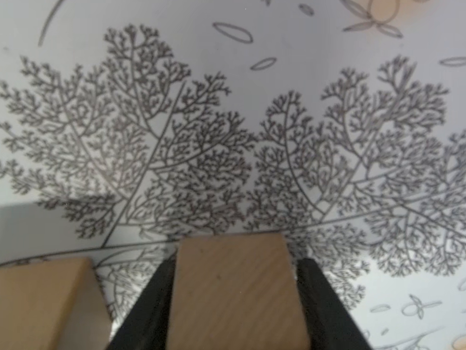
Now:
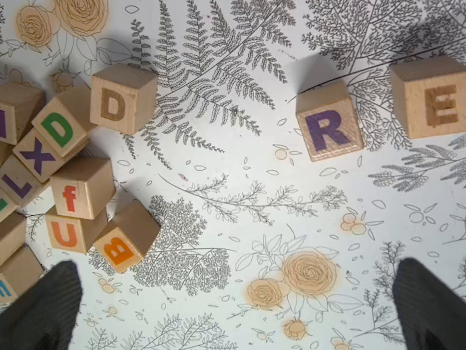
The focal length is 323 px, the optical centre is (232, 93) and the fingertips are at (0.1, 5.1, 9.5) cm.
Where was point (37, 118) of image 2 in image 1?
out of view
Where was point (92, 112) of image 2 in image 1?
out of view
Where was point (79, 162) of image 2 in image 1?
out of view
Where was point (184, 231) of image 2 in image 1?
out of view
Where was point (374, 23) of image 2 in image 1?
[158, 170]
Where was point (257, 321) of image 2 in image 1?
out of view
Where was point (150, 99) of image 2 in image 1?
out of view
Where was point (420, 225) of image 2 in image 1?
out of view
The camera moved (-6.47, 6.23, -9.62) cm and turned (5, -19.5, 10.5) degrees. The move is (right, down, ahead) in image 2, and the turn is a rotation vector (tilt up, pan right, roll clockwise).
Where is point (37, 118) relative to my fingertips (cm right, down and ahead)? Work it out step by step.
Same point in image 1: out of view, so can't triangulate
Depth ≈ 20.7 cm
Right of the camera = (x - centre x) * depth / focal length = (37 - 232) * 20.7 / 323 = -12.5 cm
Down from the camera = (y - centre y) * depth / focal length = (118 - 93) * 20.7 / 323 = 1.6 cm
Offset = (right, down, depth) - fingertips = (-12.5, 1.6, 20.7) - (0.1, 5.1, 9.5) = (-12.6, -3.5, 11.2) cm
Between the fingers? no
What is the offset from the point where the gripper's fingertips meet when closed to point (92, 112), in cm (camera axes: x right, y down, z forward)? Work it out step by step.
Same point in image 1: out of view, so can't triangulate
Depth ≈ 19.7 cm
Right of the camera = (x - centre x) * depth / focal length = (92 - 232) * 19.7 / 323 = -8.5 cm
Down from the camera = (y - centre y) * depth / focal length = (112 - 93) * 19.7 / 323 = 1.2 cm
Offset = (right, down, depth) - fingertips = (-8.5, 1.2, 19.7) - (0.1, 5.1, 9.5) = (-8.6, -3.9, 10.2) cm
Between the fingers? no
